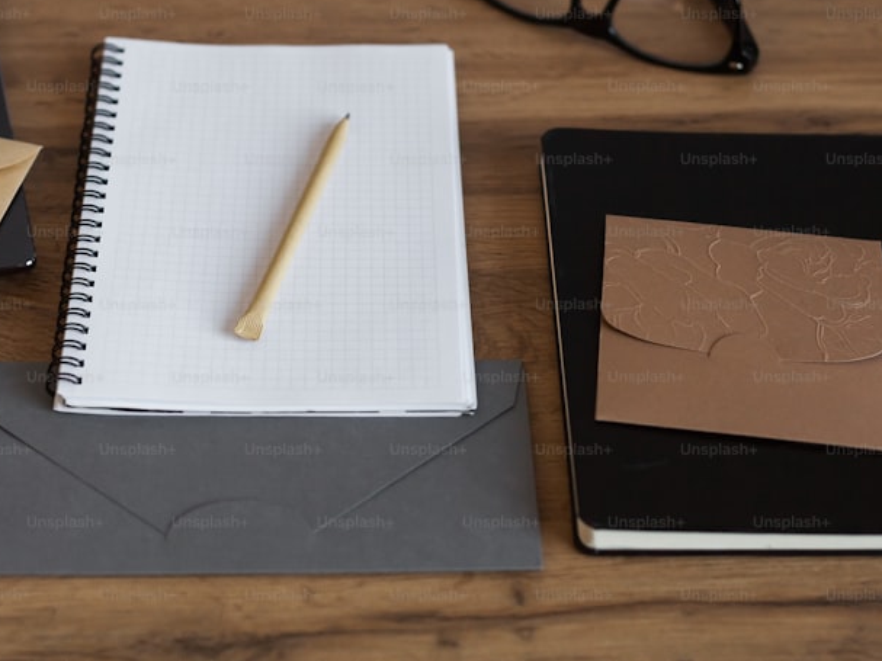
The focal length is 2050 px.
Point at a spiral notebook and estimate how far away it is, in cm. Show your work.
Pixel: (230, 217)
Endpoints: (70, 252), (462, 217)
Apparent span = √((462 − 70)² + (252 − 217)²) = 394 px
True span ≈ 15.6 cm
Distance from the camera = focal length × true span ÷ apparent span = 2050 × 15.6 ÷ 394 = 81.2 cm
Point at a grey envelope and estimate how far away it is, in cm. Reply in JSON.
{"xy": [234, 488], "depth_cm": 74.3}
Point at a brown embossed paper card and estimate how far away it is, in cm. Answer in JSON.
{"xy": [746, 331], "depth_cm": 77.3}
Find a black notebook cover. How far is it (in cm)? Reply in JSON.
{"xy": [760, 469], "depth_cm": 74.0}
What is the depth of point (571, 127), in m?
0.867
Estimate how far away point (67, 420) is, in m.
0.761
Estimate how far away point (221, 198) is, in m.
0.825
